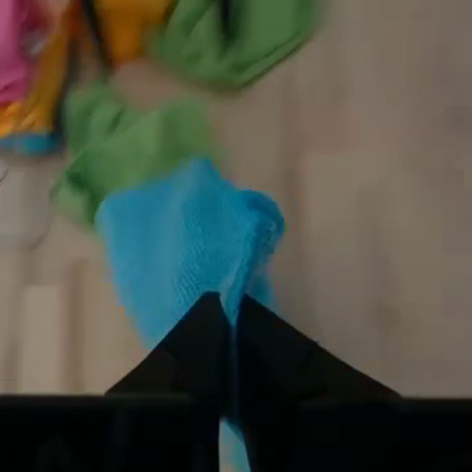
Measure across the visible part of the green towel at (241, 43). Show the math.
Physical size ≈ 14.8 cm
Edge pixels: (148, 43), (302, 43)
Size in the image = 302 - 148 = 154 px
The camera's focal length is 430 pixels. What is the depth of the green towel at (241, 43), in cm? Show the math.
Distance from the camera = focal length × physical size / size in the image = 430 × 14.8 / 154 = 41.3 cm
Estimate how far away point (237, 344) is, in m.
0.088
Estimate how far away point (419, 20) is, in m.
0.380
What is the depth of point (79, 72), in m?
0.458
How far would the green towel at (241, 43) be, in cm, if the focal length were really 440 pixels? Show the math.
Distance from the camera = focal length × physical size / size in the image = 440 × 14.8 / 154 = 42.3 cm
